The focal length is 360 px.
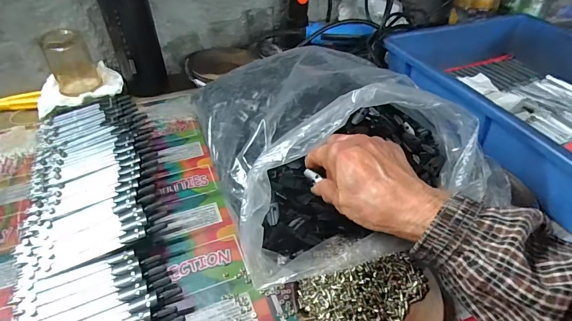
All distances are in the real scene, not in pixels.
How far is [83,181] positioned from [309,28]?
410 mm

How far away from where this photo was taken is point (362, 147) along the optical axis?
0.967ft

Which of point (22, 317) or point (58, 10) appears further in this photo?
point (58, 10)

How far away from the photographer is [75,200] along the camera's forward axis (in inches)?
14.30

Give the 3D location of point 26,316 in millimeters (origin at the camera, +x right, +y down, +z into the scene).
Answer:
(-203, 122, 281)

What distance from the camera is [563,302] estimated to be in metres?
0.202

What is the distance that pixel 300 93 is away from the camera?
32.3cm

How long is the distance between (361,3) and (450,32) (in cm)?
15.6

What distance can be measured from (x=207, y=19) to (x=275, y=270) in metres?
0.457

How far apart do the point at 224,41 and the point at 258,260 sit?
0.443 meters

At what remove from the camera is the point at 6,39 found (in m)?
0.485

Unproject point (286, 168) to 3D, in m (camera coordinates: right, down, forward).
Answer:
(0.001, 0.008, 0.376)

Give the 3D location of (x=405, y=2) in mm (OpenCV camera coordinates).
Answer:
(223, -295, 669)

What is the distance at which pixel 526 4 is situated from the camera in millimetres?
632

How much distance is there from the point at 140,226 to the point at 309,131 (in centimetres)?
17.7

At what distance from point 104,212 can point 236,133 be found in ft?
0.487

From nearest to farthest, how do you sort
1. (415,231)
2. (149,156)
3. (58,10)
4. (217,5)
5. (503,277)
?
(503,277) → (415,231) → (149,156) → (58,10) → (217,5)

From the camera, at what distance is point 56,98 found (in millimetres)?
509

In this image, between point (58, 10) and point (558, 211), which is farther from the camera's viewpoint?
point (58, 10)

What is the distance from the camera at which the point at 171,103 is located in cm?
54.0

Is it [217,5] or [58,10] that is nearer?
[58,10]

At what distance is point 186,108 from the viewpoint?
532 mm

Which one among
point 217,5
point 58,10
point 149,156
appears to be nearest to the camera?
point 149,156
